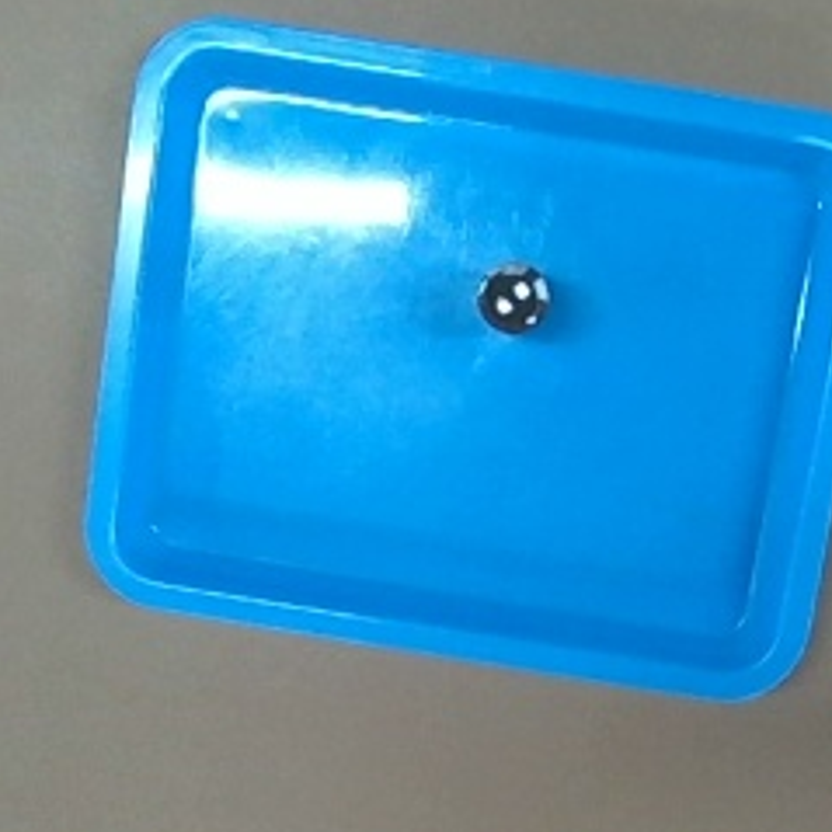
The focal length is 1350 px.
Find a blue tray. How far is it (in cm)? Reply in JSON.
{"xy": [165, 475], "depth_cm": 63.8}
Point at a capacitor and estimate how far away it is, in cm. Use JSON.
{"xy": [520, 301], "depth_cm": 57.6}
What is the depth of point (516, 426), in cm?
63.2
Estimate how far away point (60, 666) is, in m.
0.65
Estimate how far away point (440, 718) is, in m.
0.65
